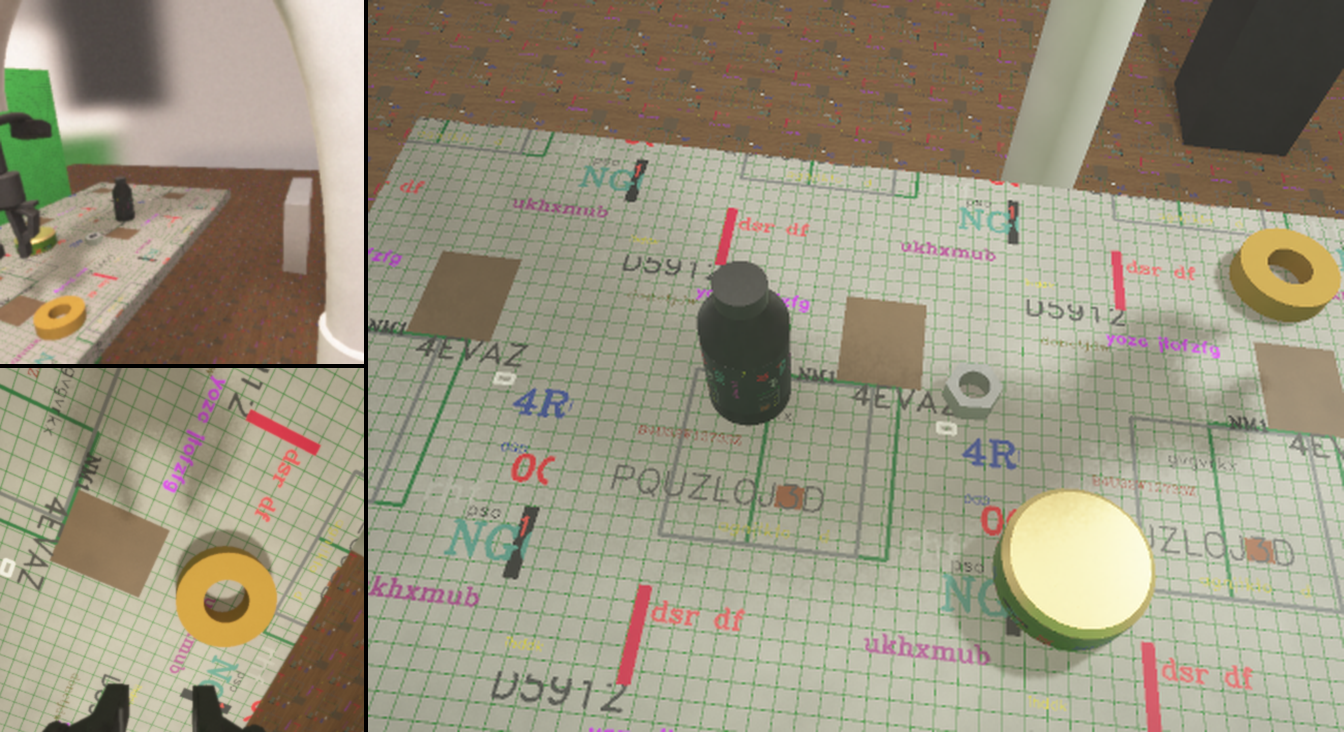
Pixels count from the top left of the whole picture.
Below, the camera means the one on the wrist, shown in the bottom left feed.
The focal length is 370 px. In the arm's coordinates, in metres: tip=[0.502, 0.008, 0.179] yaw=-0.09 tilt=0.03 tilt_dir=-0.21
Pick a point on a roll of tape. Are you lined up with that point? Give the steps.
Roll of tape: pixel (234, 620)
Going straight down, the gripper lands at: (166, 601)
Offset right in the picture ≈ 0.049 m
Offset up in the picture ≈ -0.007 m
Picture right, in the arm's axes = (cos(yaw), sin(yaw)) = (cos(-0.09), sin(-0.09)) = (0.996, -0.090)
Picture up, in the arm's axes = (-sin(yaw), cos(yaw)) = (0.090, 0.996)
Move = offset right × picture right + offset up × picture up = 0.049 × (0.996, -0.090) + (-0.007) × (0.090, 0.996) = (0.048, -0.011) m
Target = tip + move = (0.502, 0.008) + (0.048, -0.011) = (0.550, -0.003) m
Length of the move = √(0.048² + (-0.011)²) = 0.049 m
Lined up (within 0.02 m)? 0.049 ≥ 0.02, so no
